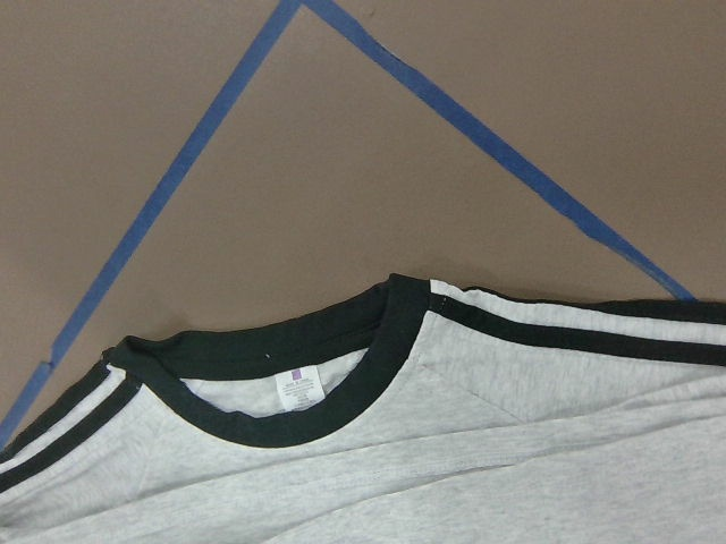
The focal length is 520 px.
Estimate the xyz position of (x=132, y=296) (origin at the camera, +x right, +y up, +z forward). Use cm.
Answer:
(-13.6, -1.5, 30.7)

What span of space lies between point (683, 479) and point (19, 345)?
387 mm

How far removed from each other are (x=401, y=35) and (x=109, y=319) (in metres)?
0.23

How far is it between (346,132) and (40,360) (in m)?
0.24

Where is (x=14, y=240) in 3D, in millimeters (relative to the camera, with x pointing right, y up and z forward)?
(-210, 18, 314)

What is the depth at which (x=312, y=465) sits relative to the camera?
0.30 m

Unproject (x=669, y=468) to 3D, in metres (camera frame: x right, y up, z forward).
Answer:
(0.157, -0.102, 0.269)

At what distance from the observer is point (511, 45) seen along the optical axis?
10.05 inches

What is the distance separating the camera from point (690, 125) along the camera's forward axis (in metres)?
0.25

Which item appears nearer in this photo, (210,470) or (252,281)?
(252,281)

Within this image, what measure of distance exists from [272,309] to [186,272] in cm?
5.5

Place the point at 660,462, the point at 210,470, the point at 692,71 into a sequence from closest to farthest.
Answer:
the point at 692,71, the point at 660,462, the point at 210,470

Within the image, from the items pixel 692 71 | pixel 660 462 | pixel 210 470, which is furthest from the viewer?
pixel 210 470

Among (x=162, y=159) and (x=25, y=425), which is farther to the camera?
(x=25, y=425)

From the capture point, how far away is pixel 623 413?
270 millimetres

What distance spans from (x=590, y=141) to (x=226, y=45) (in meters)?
0.19

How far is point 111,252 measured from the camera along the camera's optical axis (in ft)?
1.00

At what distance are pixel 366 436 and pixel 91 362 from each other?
6.80 inches

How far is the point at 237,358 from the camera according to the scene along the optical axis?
0.978 ft

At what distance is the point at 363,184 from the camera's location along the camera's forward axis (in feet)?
0.91

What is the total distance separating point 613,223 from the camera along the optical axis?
25.8 centimetres

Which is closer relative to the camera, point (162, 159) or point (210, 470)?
point (162, 159)

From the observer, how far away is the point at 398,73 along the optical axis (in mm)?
266
